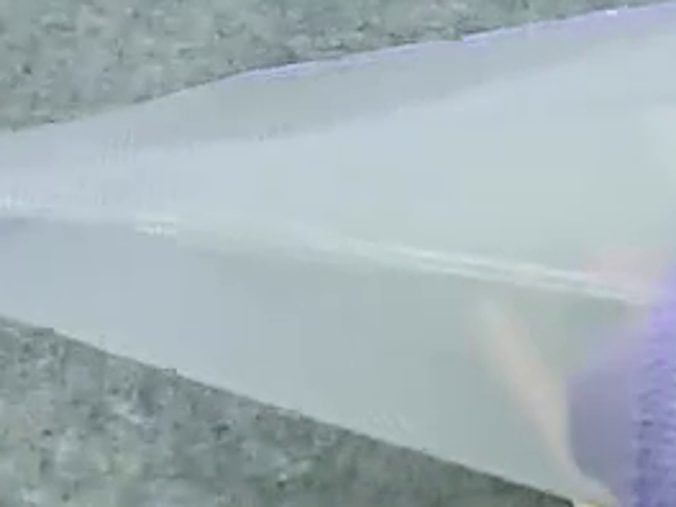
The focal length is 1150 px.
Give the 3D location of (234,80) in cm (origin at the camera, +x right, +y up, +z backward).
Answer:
(-3.0, 4.9, -33.8)

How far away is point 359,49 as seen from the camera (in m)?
0.350

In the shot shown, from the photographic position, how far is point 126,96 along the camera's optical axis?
0.330m

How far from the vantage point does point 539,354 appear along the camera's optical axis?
13.1 centimetres

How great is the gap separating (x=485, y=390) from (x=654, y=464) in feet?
0.082

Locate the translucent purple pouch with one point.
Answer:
[387, 267]

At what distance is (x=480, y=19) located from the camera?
0.362m

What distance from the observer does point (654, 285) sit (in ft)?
0.402

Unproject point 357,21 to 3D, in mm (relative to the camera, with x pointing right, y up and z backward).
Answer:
(5, 69, -356)

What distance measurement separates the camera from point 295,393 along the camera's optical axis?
158 millimetres

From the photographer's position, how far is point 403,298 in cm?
14.4

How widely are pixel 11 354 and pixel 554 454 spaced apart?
0.180 metres

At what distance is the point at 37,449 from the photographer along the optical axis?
0.871ft

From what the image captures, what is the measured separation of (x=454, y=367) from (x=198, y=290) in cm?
4.4
